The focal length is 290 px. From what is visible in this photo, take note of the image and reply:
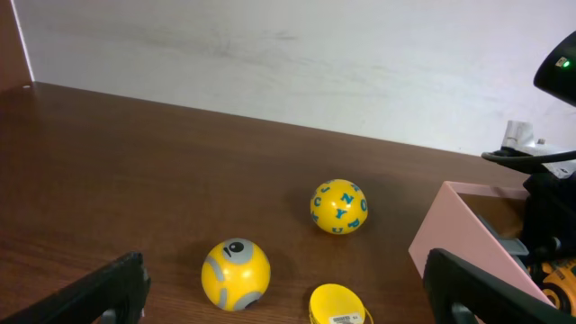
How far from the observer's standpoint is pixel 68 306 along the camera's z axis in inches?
2.46

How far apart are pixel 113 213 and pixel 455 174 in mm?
555

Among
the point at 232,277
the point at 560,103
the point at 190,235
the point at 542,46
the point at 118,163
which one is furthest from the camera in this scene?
the point at 560,103

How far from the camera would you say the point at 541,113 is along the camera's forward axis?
1.907ft

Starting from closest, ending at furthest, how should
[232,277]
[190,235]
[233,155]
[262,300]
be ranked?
[232,277] → [262,300] → [190,235] → [233,155]

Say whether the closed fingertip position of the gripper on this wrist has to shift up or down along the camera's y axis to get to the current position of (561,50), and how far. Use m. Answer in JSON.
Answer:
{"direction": "up", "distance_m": 0.124}

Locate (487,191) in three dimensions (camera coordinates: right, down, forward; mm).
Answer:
(206, 30, 301)

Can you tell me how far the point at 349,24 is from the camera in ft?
1.726

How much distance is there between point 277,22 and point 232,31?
0.086 m

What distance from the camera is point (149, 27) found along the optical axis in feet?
1.796

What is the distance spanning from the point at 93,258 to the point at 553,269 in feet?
1.373

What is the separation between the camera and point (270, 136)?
1.838ft

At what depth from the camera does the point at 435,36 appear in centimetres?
52.7

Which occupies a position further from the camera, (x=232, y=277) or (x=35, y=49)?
(x=35, y=49)

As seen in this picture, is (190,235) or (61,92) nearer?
(190,235)

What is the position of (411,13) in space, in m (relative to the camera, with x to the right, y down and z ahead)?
(0.217, -0.264, 0.513)

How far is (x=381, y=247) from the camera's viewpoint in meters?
0.349

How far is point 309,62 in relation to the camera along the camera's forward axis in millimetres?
561

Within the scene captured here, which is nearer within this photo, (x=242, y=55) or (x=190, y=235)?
(x=190, y=235)

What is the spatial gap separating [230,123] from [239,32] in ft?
0.560

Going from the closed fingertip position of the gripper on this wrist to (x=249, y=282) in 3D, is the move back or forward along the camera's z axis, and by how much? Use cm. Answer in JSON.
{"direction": "forward", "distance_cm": 13.5}

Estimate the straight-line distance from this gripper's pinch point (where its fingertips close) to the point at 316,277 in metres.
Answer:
0.219

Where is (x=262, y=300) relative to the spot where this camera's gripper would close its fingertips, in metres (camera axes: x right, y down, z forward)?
(-0.024, 0.092, 0.170)

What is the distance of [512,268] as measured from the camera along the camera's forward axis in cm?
20.6

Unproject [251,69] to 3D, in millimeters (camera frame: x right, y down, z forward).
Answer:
(-74, -183, 573)

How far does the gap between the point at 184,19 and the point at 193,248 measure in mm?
436

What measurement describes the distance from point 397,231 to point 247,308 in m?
0.217
